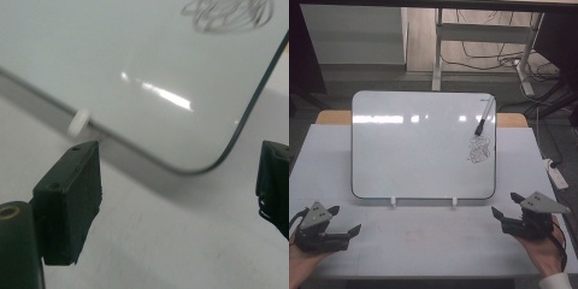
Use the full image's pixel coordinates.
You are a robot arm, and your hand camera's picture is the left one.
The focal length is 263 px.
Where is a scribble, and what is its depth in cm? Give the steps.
Location: (229, 13)
Edges: (192, 17), (271, 17)
Size in the image = 271 − 192 = 79 px
Physical size ≈ 5.7 cm
Distance = focal length × physical size / size in the image = 263 × 5.7 / 79 = 19.0 cm
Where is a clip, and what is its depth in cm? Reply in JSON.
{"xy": [77, 124], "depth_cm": 21.0}
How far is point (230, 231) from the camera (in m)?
0.191
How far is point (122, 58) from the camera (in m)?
0.216
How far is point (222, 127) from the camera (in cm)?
18.1
